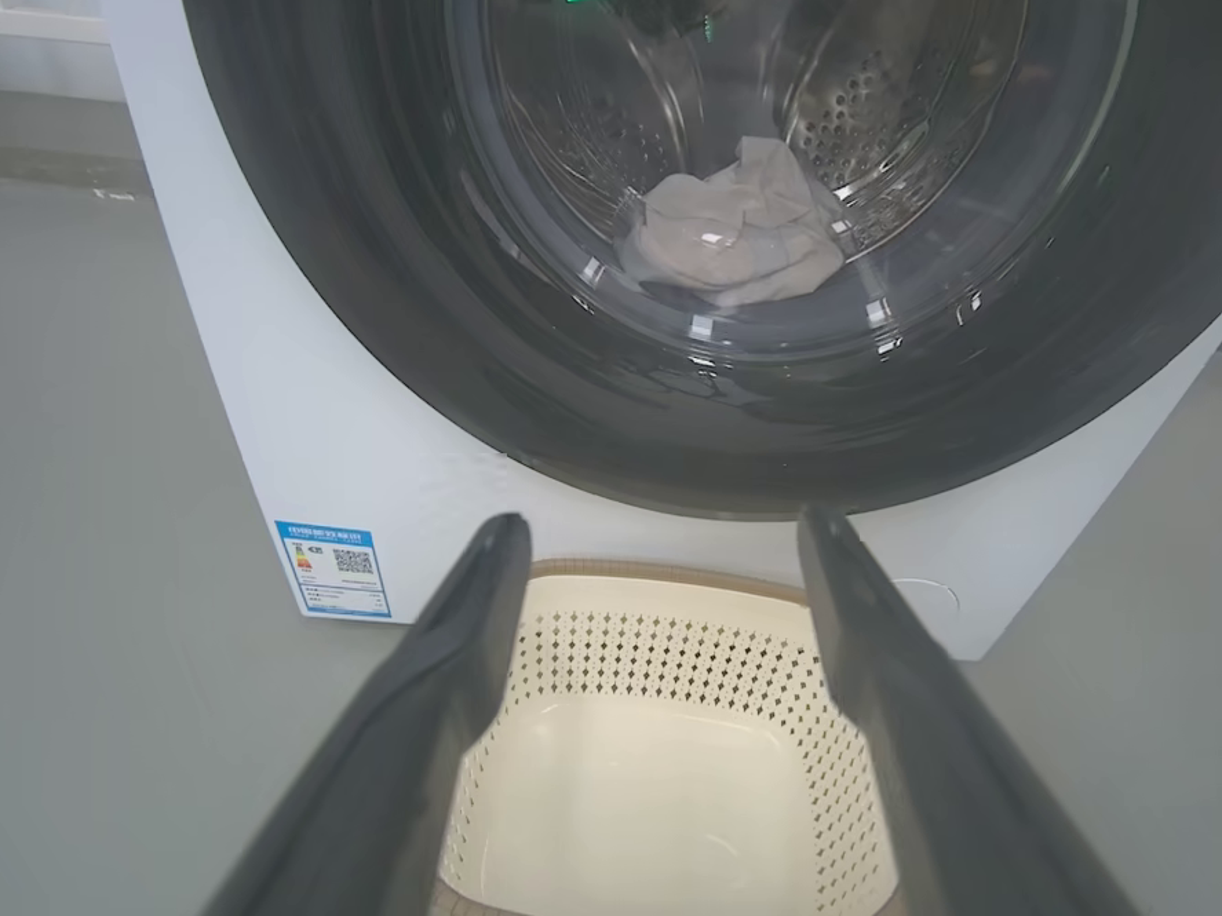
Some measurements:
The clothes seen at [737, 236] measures 4.4 inches across.
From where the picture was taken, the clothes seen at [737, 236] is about 15.0 inches away.
